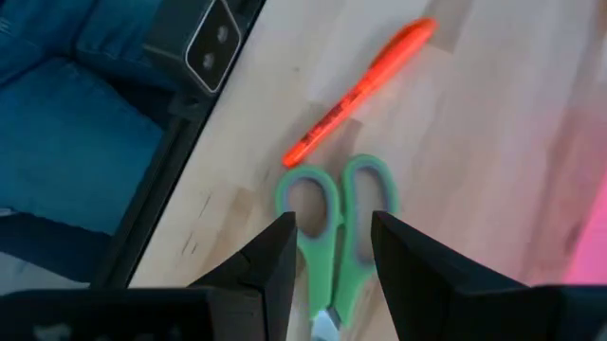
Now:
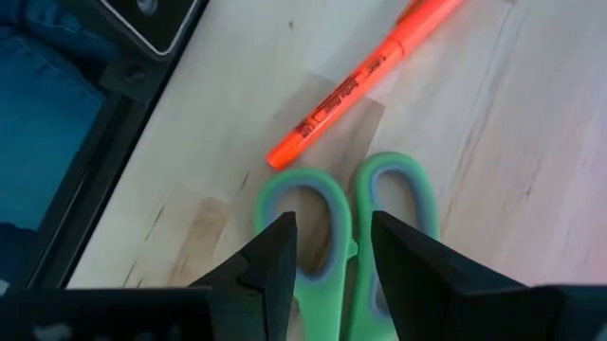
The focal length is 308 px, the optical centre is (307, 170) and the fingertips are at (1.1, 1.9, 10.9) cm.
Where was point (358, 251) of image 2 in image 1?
[344, 220]
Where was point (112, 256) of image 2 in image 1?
[176, 229]
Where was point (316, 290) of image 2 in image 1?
[315, 247]
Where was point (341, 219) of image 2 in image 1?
[333, 201]
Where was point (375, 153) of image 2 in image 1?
[354, 155]
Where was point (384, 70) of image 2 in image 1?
[361, 99]
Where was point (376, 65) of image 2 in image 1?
[355, 96]
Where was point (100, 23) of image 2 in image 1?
[176, 72]
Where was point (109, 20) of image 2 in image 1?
[184, 71]
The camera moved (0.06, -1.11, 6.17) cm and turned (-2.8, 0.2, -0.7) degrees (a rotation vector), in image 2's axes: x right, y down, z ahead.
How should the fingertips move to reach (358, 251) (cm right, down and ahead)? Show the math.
Match in image 1: (344, 220)
Lens distortion: small
Corrected for the turn = (344, 220) rotated by (2.8, -0.2, 0.7) degrees = (342, 205)
Disparity in y = 205 - 251 = -46 px
Pixels from centre = 205 - 170 = 35 px
Depth = (focal length × move down - pixels from centre × move ahead) / disparity = (308 × (-1.11) - 35 × 6.17) / (-46) = (-341.88 - 215.95) / (-46) = -557.83 / (-46) = 12.1 cm
Right of the camera = (x - centre x) × depth / focal length = (358 - 307) × 12.1 / 308 = 2.0 cm
Down from the camera = (y - centre y) × depth / focal length = (251 - 170) × 12.1 / 308 = 3.2 cm
Offset = (right, down, depth) - fingertips = (2.0, 3.2, 12.1) - (1.1, 1.9, 10.9) = (0.9, 1.3, 1.2) cm
Is that point where the fingertips would close? maybe
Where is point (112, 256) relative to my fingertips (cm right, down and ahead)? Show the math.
Match in image 1: (176, 229)
Lens distortion: small
Corrected for the turn = (176, 229) rotated by (2.8, -0.2, 0.7) degrees = (175, 212)
Disparity in x = 175 - 112 = 63 px
Pixels from centre = 175 - 307 = -132 px
Depth = (focal length × move right - pixels from centre × move ahead) / disparity = (308 × 0.06 - (-132) × 6.17) / 63 = (18.48 - (-814.44)) / 63 = 832.92 / 63 = 13.2 cm
Right of the camera = (x - centre x) × depth / focal length = (112 - 307) × 13.2 / 308 = -8.4 cm
Down from the camera = (y - centre y) × depth / focal length = (256 - 170) × 13.2 / 308 = 3.7 cm
Offset = (right, down, depth) - fingertips = (-8.4, 3.7, 13.2) - (1.1, 1.9, 10.9) = (-9.5, 1.8, 2.3) cm
Is that point where the fingertips would close? no
